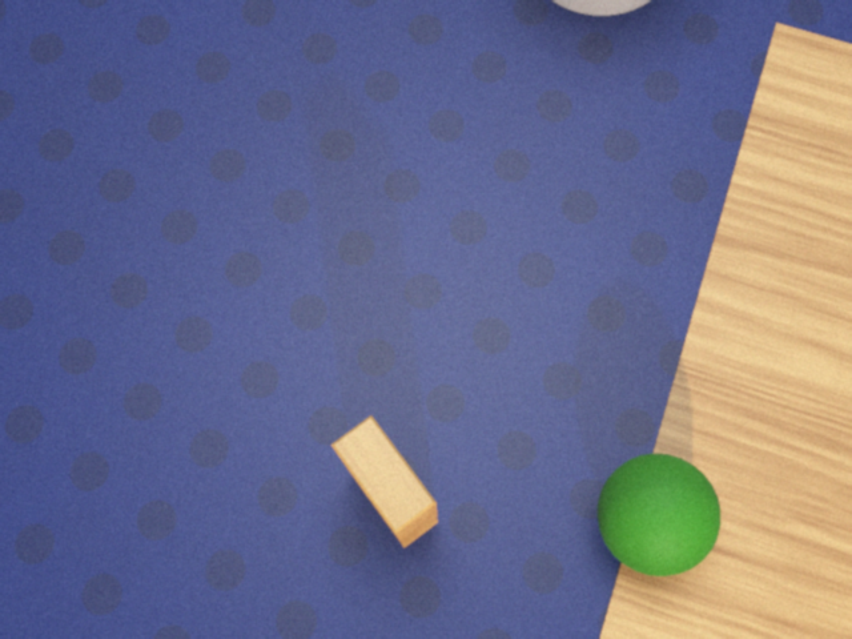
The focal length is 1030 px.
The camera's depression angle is 74°.
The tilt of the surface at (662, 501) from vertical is 80°.
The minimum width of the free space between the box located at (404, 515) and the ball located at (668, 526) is 6 centimeters.
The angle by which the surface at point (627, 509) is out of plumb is 50°.
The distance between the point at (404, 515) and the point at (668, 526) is 9 centimeters.
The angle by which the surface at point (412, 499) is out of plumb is 90°.
